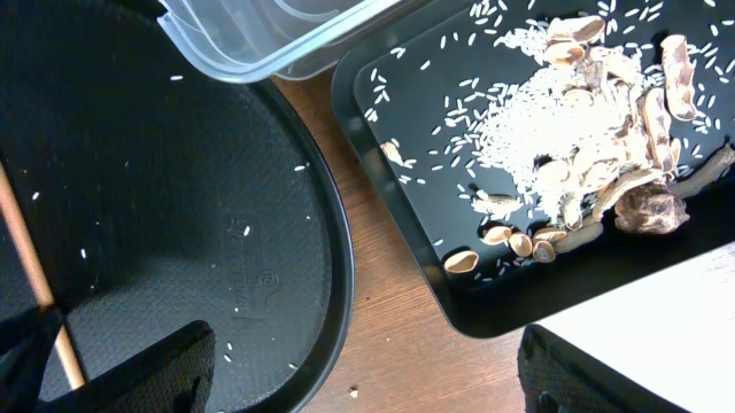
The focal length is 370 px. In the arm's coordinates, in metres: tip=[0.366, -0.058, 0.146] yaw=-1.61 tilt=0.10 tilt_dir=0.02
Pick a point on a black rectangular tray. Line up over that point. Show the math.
Black rectangular tray: at (504, 301)
Spot straight below the gripper: (367, 183)
Offset right in the picture ≈ 0.092 m
Offset up in the picture ≈ -0.075 m
Picture right, in the arm's axes = (cos(yaw), sin(yaw)) = (cos(-1.61), sin(-1.61)) = (-0.039, -0.999)
Picture up, in the arm's axes = (-sin(yaw), cos(yaw)) = (0.999, -0.039)
Move = offset right × picture right + offset up × picture up = 0.092 × (-0.039, -0.999) + (-0.075) × (0.999, -0.039) = (-0.079, -0.089) m
Target = tip + move = (0.366, -0.058) + (-0.079, -0.089) = (0.287, -0.147) m
Length of the move = √((-0.079)² + (-0.089)²) = 0.119 m
Already lined up (within 0.02 m)? 0.119 ≥ 0.02, so no
